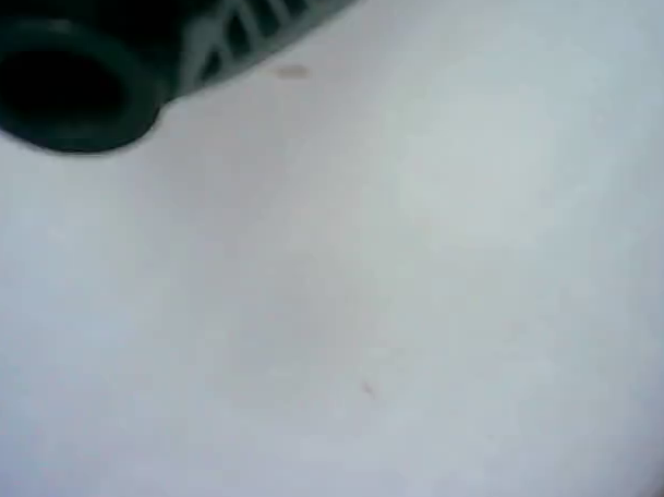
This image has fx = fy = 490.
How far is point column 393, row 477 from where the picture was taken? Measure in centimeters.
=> 20.3 centimeters
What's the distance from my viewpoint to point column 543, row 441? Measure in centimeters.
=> 21.1 centimeters
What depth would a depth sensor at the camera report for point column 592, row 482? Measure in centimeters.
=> 20.7 centimeters
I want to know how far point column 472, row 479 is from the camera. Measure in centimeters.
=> 20.4 centimeters
